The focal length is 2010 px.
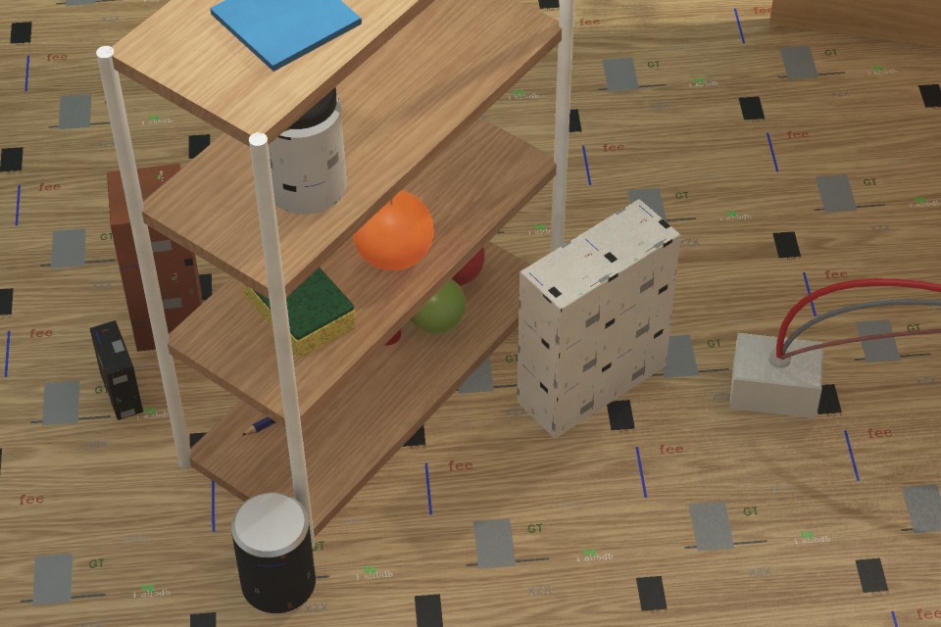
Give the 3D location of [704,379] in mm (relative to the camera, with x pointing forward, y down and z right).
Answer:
(2160, 71, 251)

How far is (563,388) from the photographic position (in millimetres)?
2051

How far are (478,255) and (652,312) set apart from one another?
0.734 feet

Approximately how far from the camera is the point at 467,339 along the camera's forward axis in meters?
2.178

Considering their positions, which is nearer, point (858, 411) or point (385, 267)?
point (385, 267)

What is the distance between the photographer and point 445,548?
2025 millimetres

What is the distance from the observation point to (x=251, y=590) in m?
1.953

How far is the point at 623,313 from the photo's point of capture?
6.675 feet

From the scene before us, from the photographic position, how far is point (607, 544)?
6.651 ft

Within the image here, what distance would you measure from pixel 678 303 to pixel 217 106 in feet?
2.536

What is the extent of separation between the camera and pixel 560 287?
6.445 ft

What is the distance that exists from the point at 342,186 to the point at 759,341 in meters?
0.557

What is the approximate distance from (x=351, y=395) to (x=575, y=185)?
40.4 cm

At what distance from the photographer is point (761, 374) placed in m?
2.095

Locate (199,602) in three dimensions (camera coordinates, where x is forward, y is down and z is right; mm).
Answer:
(1986, 286, -267)

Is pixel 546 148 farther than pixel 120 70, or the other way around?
pixel 546 148

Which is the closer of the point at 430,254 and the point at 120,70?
the point at 120,70
